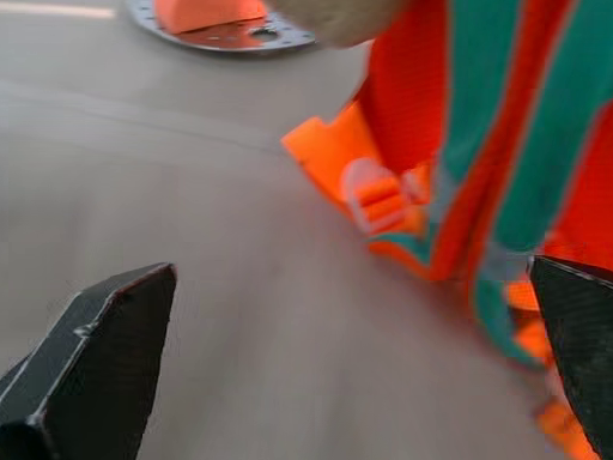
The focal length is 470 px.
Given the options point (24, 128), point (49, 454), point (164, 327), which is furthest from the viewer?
point (24, 128)

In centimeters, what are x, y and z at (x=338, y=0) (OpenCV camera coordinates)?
(1.2, -8.7, 17.7)

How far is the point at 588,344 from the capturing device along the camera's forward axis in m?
0.080

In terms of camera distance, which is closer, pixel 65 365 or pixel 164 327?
pixel 65 365

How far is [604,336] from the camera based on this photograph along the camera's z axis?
0.248 feet

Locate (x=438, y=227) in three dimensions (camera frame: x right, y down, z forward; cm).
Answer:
(5.6, -0.1, 20.0)

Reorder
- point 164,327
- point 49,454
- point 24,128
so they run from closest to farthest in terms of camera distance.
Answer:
point 49,454
point 164,327
point 24,128

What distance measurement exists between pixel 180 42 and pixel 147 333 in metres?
0.387

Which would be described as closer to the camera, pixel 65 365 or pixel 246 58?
pixel 65 365

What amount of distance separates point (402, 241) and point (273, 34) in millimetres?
304

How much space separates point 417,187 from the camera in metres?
0.234

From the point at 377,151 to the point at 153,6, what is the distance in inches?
12.33

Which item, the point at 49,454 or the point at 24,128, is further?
the point at 24,128

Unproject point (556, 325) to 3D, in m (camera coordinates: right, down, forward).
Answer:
(0.048, 0.018, 0.091)

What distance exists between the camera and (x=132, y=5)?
1.488 ft

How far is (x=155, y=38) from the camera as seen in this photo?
1.425 ft

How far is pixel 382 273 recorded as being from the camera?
0.276m

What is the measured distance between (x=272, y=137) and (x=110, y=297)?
286 millimetres

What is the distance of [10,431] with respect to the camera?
0.184ft

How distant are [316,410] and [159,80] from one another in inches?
11.75

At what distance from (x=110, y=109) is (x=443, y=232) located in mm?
276

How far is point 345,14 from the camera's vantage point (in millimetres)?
180

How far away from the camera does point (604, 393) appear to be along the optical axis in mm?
75
